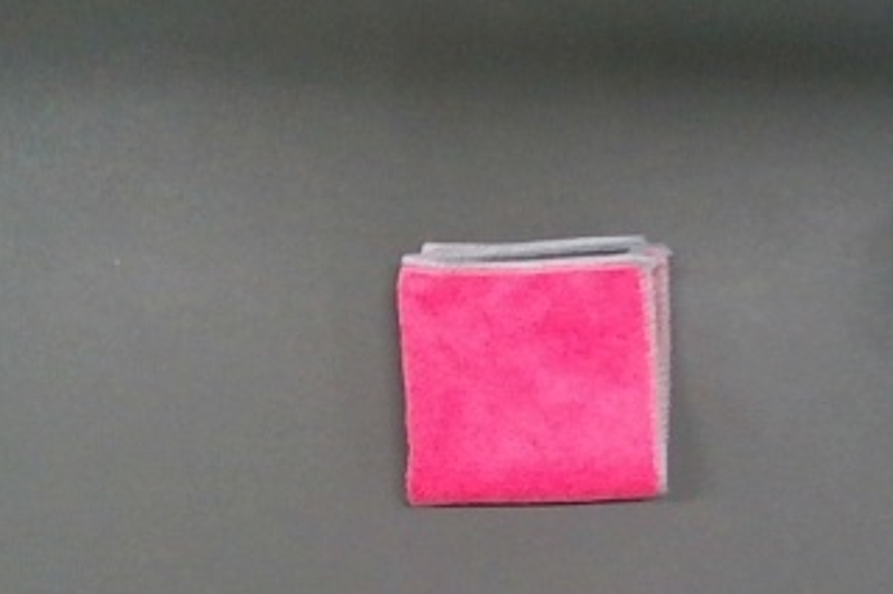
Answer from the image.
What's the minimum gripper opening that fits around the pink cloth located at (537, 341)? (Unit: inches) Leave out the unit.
4.7
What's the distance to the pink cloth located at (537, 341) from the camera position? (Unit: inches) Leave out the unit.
19.4
